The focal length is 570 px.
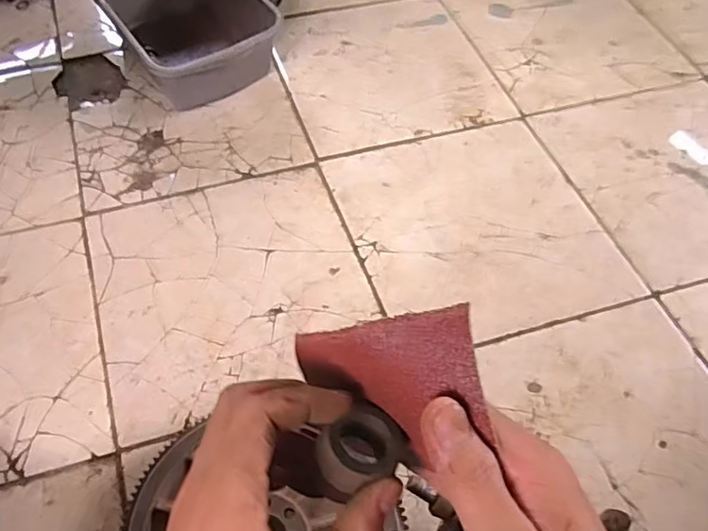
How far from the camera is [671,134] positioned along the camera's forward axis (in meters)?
1.12

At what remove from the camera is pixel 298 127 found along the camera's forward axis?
1.04 m

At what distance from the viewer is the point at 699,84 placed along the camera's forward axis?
1.21 meters

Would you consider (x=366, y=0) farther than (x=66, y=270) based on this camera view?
Yes

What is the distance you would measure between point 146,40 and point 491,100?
0.68m

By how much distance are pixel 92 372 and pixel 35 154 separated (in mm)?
445

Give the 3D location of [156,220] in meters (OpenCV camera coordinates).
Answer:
(-0.324, -0.072, 0.901)

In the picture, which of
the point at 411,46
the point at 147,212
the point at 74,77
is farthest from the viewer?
the point at 411,46

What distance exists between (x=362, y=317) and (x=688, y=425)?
44.3cm

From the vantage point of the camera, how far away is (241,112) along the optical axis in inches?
41.43

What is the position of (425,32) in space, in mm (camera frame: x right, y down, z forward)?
(139, -477, 1225)

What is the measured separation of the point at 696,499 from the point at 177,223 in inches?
31.99

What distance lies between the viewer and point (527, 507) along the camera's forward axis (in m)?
0.20

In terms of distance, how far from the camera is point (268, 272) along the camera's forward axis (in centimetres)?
85.9

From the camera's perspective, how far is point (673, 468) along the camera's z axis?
77.3cm

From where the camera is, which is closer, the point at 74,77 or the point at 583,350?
the point at 583,350

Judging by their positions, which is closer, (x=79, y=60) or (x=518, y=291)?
(x=518, y=291)

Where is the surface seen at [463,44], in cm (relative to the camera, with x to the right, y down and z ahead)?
(21.3, -44.4, 121.2)

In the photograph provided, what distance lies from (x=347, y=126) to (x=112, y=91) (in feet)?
1.49

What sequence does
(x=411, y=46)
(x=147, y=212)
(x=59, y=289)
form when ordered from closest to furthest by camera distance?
1. (x=59, y=289)
2. (x=147, y=212)
3. (x=411, y=46)

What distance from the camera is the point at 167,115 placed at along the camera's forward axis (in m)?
1.04

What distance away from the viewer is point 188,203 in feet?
3.04

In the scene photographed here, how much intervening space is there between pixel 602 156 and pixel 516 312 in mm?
371
